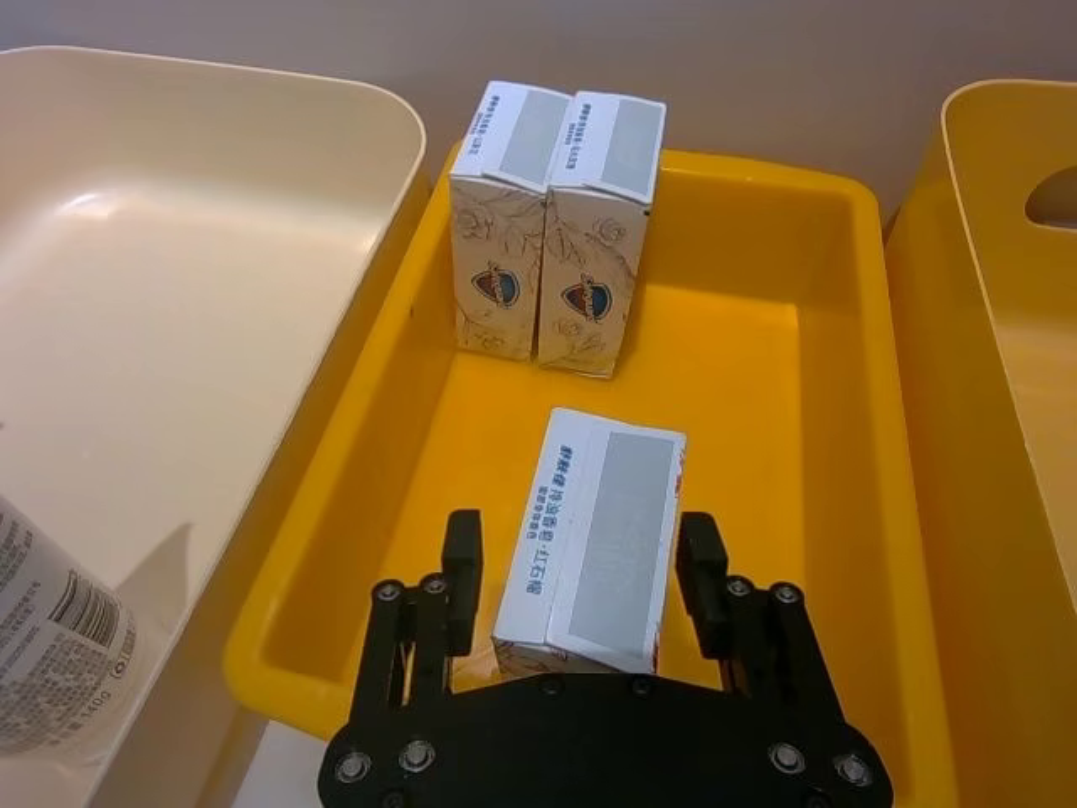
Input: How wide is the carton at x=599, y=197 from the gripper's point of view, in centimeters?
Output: I'd estimate 3.4 cm.
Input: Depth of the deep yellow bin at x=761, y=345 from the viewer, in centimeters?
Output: It's about 31.5 cm away.
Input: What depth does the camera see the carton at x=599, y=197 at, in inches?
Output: I'd say 8.7 in.
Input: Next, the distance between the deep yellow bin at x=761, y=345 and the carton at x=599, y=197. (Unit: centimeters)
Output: 13.4 cm or so.
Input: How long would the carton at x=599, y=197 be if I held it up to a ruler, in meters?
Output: 0.112 m or so.
